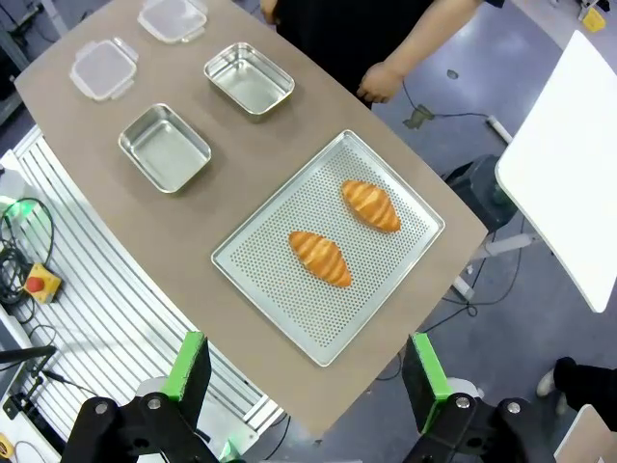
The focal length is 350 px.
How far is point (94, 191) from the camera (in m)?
0.64
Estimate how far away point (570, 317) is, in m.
1.75
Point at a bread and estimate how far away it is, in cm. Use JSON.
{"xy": [315, 251], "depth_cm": 64.0}
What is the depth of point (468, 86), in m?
1.95
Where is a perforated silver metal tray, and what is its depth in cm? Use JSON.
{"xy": [320, 315], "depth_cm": 66.3}
